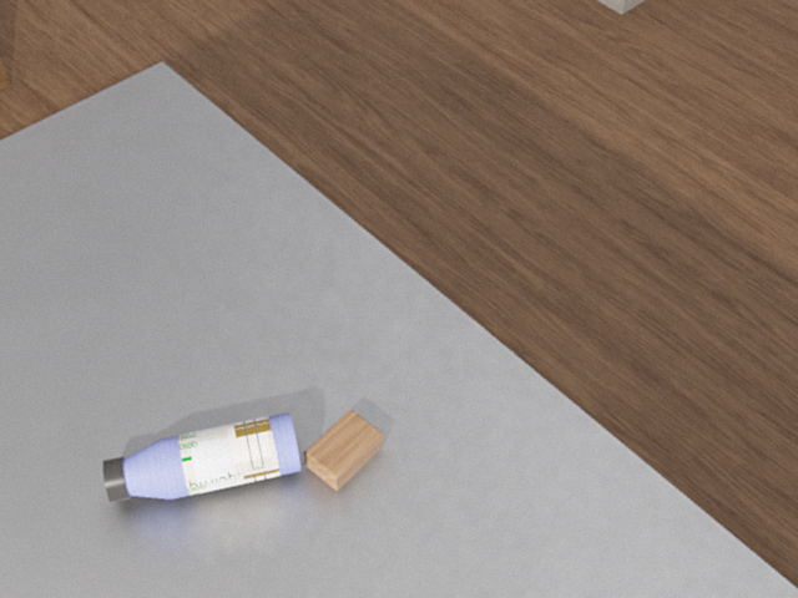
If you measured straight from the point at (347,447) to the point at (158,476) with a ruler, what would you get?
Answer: Around 132 millimeters
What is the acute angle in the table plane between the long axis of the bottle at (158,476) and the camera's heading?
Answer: Around 74°
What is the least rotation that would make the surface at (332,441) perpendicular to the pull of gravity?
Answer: Around 0°
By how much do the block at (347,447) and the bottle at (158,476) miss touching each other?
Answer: Around 5 millimeters
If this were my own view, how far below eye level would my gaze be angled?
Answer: Around 51°
